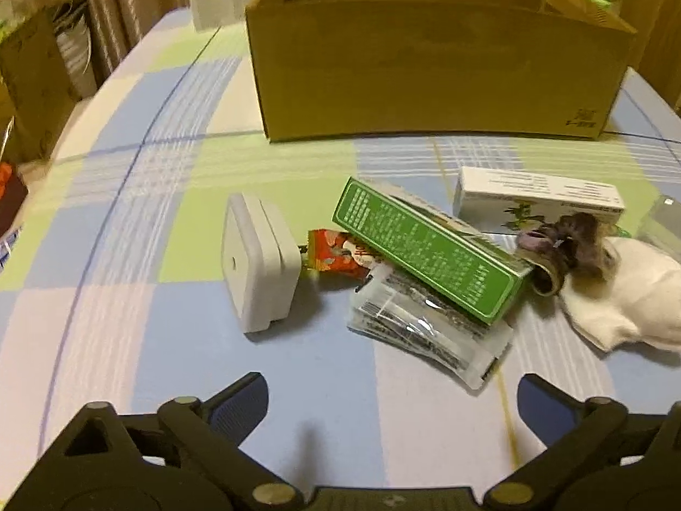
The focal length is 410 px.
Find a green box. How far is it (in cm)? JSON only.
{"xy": [432, 249], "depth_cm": 21.4}
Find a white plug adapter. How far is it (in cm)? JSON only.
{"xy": [258, 265], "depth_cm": 18.7}
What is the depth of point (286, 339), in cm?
23.0
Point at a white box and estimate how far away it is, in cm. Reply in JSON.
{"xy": [535, 200], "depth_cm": 26.1}
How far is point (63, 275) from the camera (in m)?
0.242
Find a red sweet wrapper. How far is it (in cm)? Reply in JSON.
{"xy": [334, 254], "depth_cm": 24.1}
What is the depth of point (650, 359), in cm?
23.1
